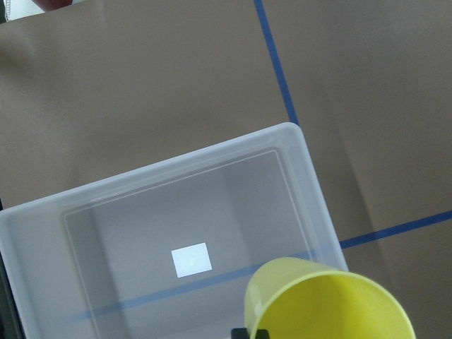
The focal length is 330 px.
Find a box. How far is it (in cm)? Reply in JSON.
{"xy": [148, 252], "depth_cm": 42.1}
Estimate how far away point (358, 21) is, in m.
0.422
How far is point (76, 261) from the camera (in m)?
0.424
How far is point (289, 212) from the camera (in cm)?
41.7
